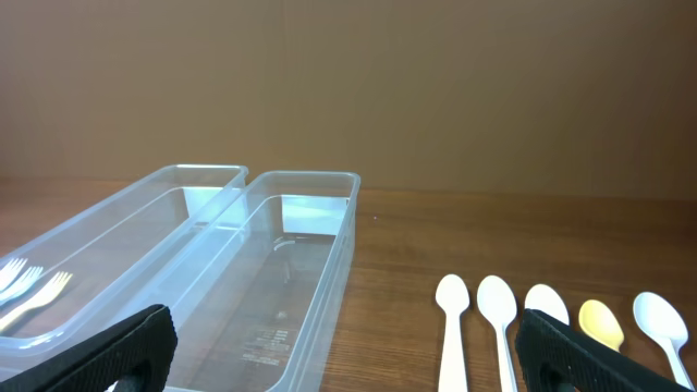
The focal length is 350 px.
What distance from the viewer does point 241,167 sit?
18.73 inches

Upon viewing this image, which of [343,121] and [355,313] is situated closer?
[355,313]

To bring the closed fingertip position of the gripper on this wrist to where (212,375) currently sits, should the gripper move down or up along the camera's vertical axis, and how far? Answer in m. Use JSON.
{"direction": "down", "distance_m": 0.119}

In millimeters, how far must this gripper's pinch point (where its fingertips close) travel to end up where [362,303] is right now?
292

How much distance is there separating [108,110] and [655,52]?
897mm

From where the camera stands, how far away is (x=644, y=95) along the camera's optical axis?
1.656 feet

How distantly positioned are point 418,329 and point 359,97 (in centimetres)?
37.8

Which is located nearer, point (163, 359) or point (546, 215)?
point (163, 359)

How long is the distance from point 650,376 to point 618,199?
0.64 metres

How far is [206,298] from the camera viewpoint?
1.272ft

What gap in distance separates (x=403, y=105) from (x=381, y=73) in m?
0.06

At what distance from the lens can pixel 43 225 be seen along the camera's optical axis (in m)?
0.56

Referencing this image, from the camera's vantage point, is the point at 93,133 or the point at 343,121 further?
the point at 93,133

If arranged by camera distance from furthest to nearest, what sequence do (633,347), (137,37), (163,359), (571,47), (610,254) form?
(137,37) → (571,47) → (610,254) → (633,347) → (163,359)

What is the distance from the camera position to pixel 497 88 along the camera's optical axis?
1.756 ft

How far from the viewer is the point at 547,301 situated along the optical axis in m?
0.34

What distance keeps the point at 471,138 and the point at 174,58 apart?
518 mm

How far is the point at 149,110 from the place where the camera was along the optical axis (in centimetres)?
65.2

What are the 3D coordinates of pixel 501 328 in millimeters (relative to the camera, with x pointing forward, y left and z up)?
(326, -145, -124)

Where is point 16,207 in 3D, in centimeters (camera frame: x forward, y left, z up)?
(62.3, 58.4, -2.3)

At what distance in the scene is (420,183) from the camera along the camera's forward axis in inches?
24.61

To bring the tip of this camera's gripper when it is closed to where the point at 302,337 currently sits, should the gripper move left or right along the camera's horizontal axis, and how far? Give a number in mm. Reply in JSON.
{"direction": "left", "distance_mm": 29}

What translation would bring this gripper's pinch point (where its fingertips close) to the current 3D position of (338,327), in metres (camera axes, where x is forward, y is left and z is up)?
(0.249, 0.007, -0.094)

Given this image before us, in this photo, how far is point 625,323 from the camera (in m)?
0.33

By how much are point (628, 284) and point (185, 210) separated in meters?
0.57

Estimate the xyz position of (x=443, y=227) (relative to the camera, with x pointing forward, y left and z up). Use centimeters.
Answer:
(51.1, -14.2, -4.7)

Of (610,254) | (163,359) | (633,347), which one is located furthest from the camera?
(610,254)
